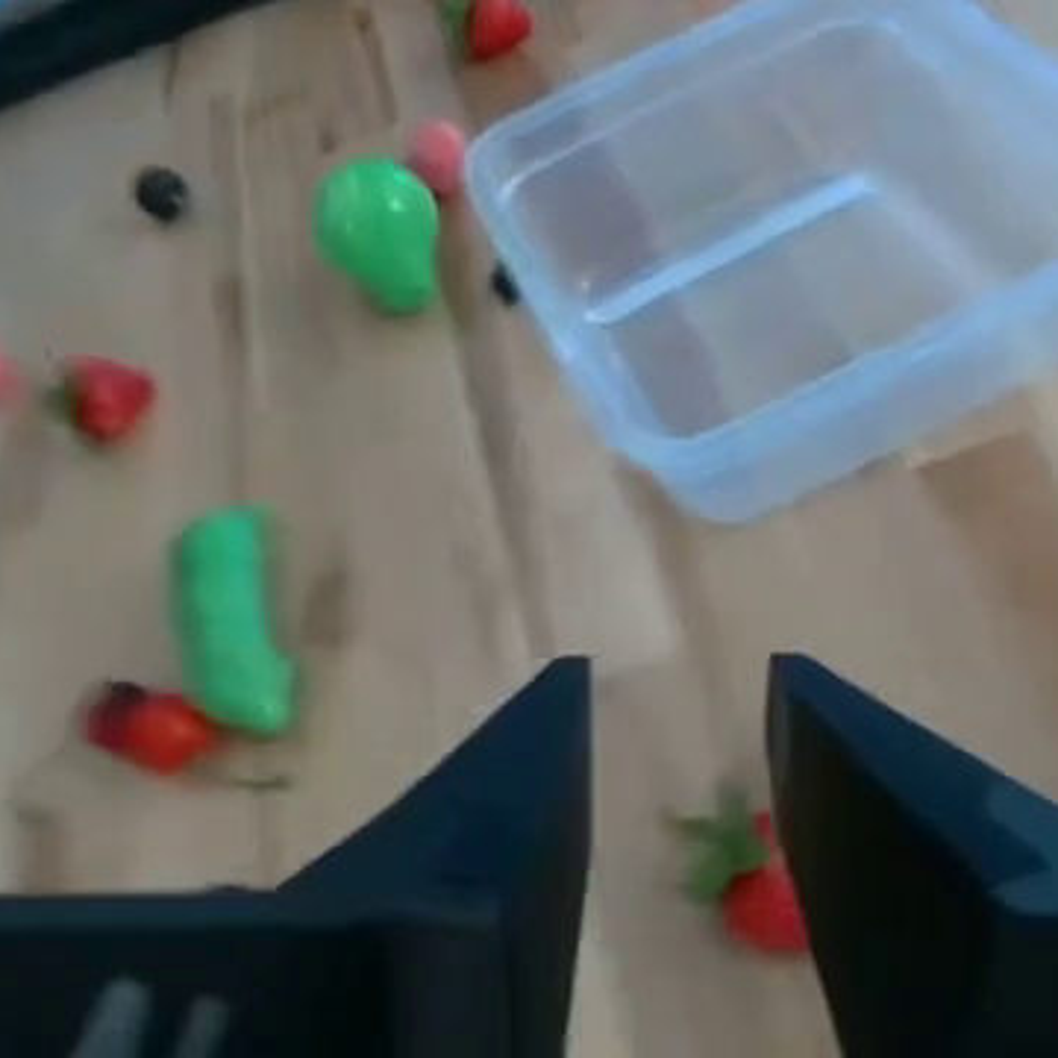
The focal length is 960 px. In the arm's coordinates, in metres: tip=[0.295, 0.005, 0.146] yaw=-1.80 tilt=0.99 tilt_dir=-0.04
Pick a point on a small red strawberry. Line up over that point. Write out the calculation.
Small red strawberry: pixel (753, 889)
Where the gripper would land: (819, 963)
Gap right in the picture ≈ -0.014 m
Gap up in the picture ≈ 0.015 m
Picture right, in the arm's axes = (cos(yaw), sin(yaw)) = (cos(-1.80), sin(-1.80)) = (-0.227, -0.974)
Picture up, in the arm's axes = (-sin(yaw), cos(yaw)) = (0.974, -0.227)
Move = gap right × picture right + gap up × picture up = -0.014 × (-0.227, -0.974) + 0.015 × (0.974, -0.227) = (0.018, 0.010) m
Target = tip + move = (0.295, 0.005) + (0.018, 0.010) = (0.313, 0.015) m
Length of the move = √(0.018² + 0.010²) = 0.021 m
Lined up before moving (within 0.02 m)? 0.021 ≥ 0.02, so no
